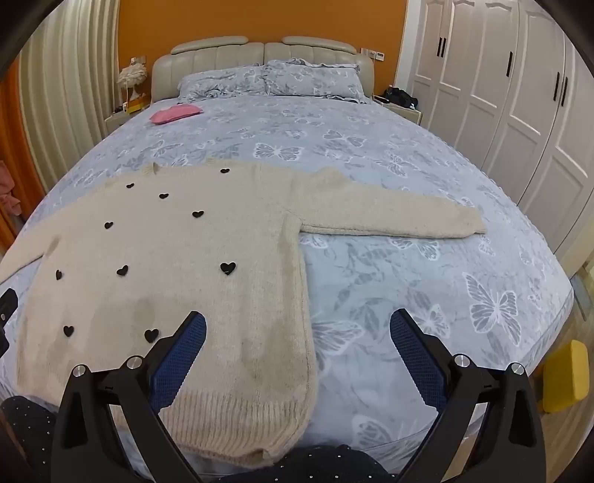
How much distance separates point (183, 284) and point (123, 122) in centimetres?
200.4

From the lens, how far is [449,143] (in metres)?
1.47

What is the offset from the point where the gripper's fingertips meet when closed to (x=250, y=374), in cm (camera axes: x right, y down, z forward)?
(-4.6, 8.0, 6.1)

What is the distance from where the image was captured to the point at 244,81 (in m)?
1.15

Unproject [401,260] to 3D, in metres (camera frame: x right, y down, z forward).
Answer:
(0.153, 0.015, 0.318)

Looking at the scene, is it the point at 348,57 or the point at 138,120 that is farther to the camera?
the point at 348,57

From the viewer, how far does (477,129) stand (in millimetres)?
1133

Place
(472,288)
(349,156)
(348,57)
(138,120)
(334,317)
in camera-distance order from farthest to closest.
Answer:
1. (348,57)
2. (138,120)
3. (349,156)
4. (472,288)
5. (334,317)

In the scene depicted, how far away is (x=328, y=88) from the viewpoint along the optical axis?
1203 mm

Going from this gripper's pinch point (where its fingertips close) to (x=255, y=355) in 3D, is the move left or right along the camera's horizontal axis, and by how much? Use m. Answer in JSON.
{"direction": "left", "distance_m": 0.043}

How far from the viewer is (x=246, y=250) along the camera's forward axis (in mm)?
297

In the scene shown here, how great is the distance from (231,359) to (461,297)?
1.045ft

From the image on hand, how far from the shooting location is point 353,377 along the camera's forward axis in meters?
0.20

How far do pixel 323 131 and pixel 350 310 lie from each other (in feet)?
2.10

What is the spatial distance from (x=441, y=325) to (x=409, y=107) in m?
2.26

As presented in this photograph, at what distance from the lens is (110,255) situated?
26.7 centimetres

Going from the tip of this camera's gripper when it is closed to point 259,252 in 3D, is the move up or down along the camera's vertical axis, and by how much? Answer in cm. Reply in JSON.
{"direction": "up", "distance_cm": 3.4}

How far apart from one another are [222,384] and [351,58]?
2.15m

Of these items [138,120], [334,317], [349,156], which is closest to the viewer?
[334,317]

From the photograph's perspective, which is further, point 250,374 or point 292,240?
point 292,240

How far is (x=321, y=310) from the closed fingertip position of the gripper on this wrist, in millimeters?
132

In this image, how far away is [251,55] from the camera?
49.36 inches

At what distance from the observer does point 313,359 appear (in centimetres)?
20.1

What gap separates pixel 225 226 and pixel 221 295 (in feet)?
0.39

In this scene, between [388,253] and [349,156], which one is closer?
[388,253]

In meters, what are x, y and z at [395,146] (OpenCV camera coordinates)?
(0.334, -0.357, 0.683)

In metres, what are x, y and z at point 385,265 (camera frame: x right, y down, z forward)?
(0.122, 0.021, 0.308)
